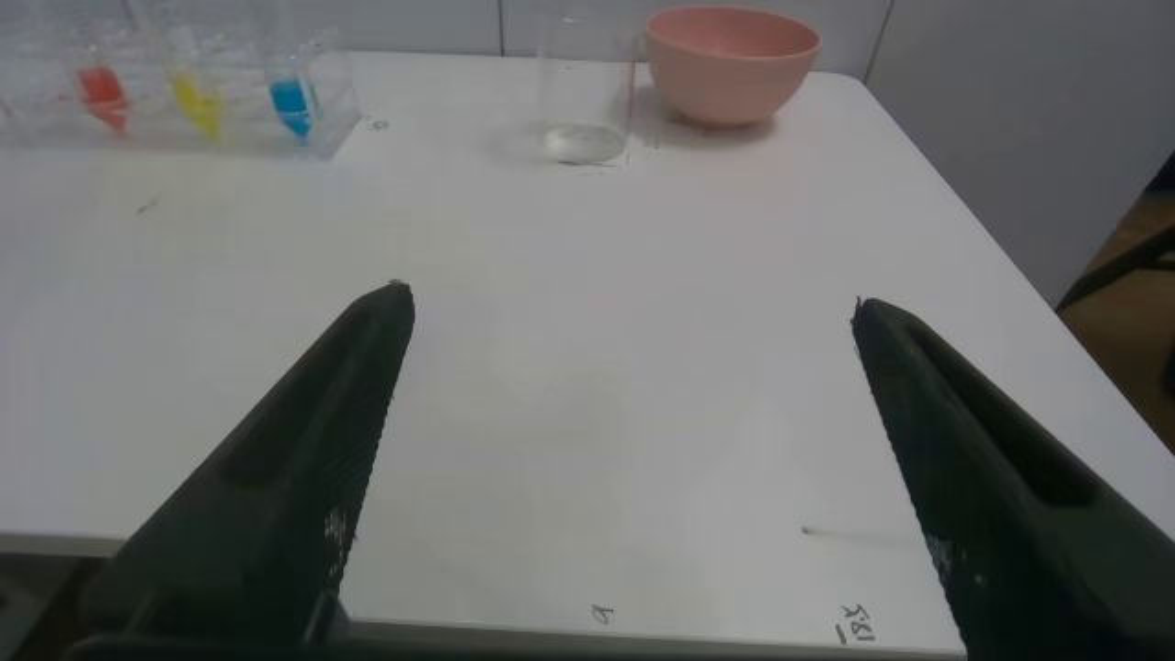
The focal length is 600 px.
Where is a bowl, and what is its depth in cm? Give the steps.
Position in the image: (707, 61)
Opposite edges: (650, 67), (810, 67)
Apparent span = 810 - 650 = 160 px
Real span ~ 12.6 cm
Distance from the camera = focal length * real span / apparent span = 600 * 12.6 / 160 = 47.2 cm
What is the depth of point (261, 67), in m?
0.44
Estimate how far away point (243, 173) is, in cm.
44.6
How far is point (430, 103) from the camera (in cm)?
55.0
